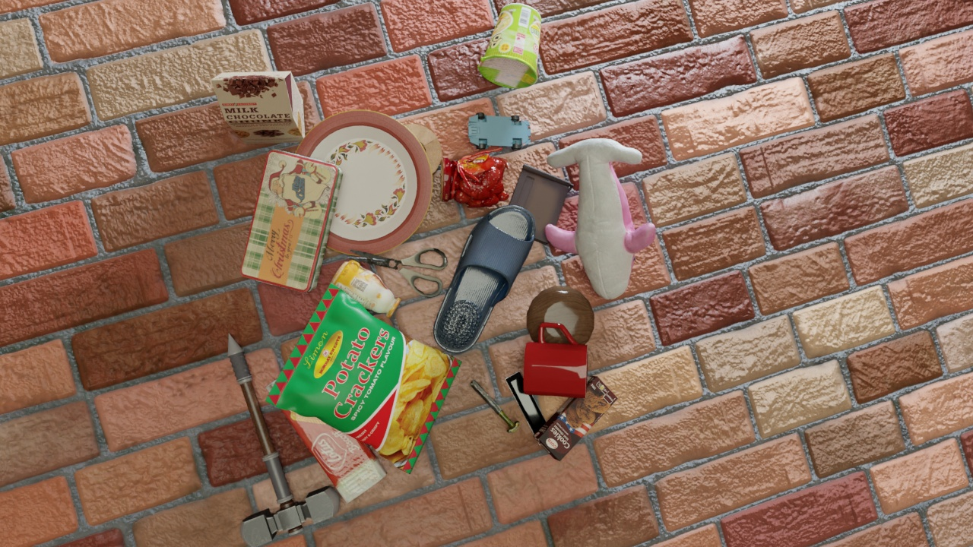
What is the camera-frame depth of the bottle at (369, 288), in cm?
110.1
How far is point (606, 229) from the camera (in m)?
1.06
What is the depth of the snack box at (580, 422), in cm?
114.0
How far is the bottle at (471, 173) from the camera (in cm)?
111.3
